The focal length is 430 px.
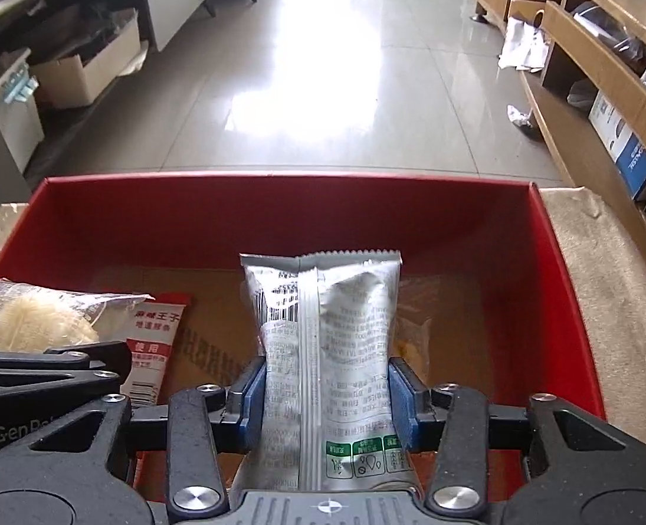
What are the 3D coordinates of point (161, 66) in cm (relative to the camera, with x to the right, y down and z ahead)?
(-43.9, -53.2, 105.5)

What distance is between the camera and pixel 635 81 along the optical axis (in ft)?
1.337

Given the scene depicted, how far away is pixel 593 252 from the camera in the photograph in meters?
0.264

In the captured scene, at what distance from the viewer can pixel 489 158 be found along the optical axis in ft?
2.568

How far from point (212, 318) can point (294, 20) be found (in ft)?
4.255

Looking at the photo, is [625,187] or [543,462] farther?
[625,187]

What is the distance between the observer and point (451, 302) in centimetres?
24.2

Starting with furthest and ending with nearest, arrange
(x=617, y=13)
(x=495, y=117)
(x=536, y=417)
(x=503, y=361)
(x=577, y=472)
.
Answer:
1. (x=495, y=117)
2. (x=617, y=13)
3. (x=503, y=361)
4. (x=536, y=417)
5. (x=577, y=472)

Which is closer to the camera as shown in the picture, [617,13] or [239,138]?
[617,13]

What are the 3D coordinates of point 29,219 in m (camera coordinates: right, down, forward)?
(-0.164, -0.025, 0.206)

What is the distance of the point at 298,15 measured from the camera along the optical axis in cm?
130.2

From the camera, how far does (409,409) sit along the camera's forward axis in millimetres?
101

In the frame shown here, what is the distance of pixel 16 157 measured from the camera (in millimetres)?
533

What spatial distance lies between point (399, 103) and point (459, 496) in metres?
0.945

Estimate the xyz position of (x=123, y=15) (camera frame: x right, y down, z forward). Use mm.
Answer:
(-415, -512, 743)

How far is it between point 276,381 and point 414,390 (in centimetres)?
4.0

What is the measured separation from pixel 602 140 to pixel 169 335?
73.5cm

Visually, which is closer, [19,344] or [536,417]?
[536,417]

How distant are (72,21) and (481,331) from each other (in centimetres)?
90.0

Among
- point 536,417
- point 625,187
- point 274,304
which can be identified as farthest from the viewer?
point 625,187

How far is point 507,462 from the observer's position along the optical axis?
0.176 meters

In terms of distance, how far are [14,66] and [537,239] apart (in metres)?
0.684

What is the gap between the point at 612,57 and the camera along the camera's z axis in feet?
1.484
